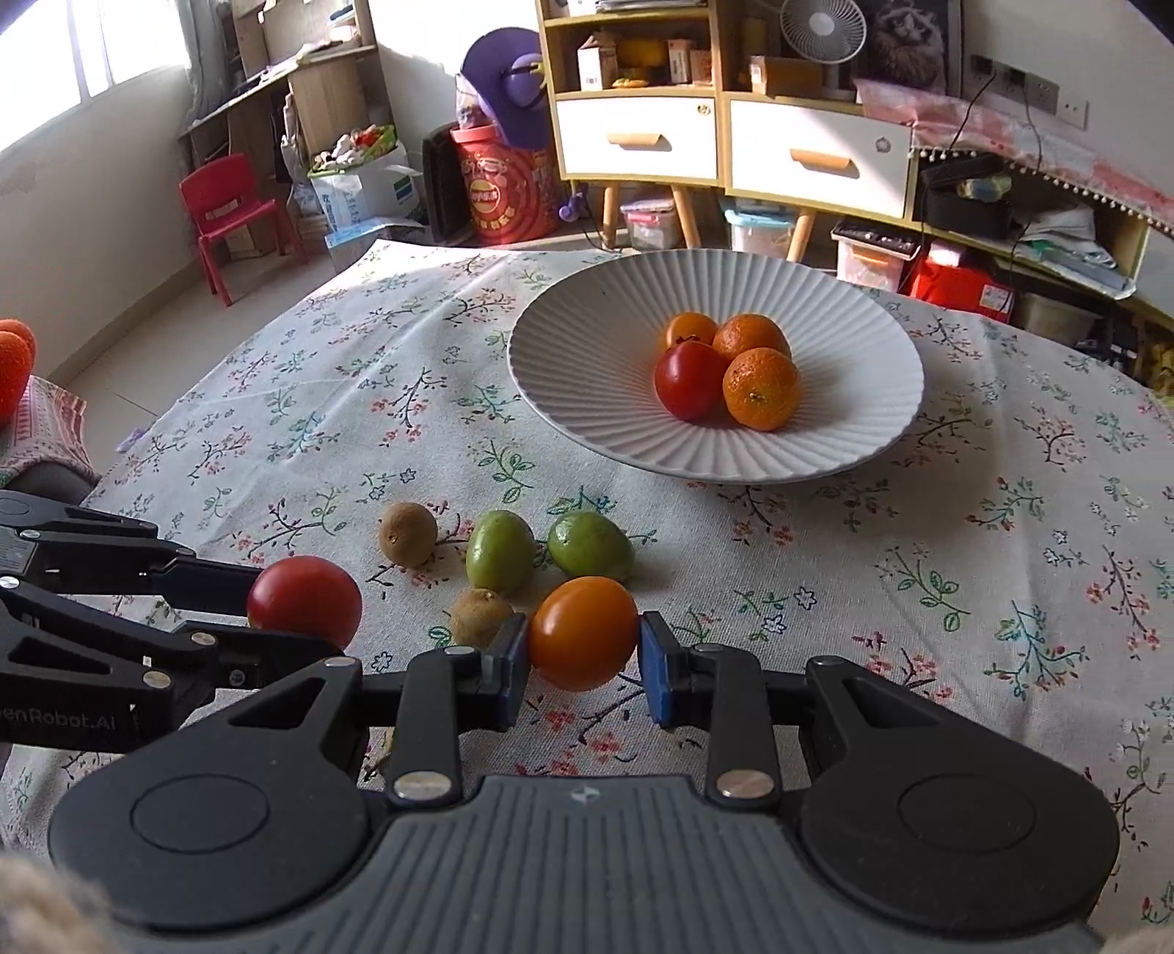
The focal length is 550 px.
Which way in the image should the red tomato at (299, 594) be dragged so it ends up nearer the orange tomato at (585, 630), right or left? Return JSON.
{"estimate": "right"}

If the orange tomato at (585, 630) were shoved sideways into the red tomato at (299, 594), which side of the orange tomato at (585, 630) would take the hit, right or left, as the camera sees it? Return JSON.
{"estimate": "left"}

